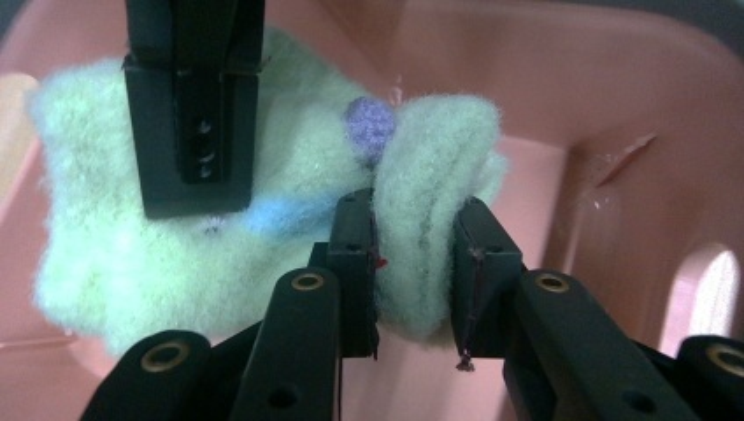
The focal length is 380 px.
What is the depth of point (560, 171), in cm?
16.1
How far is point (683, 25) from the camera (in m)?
0.088
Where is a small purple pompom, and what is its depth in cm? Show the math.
Location: (371, 114)
Edges: (370, 97), (370, 164)
Size in the image = 164 - 97 = 67 px
Actual size ≈ 1.9 cm
Depth = focal length · actual size / size in the image = 380 · 1.9 / 67 = 10.8 cm
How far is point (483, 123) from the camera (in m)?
0.092
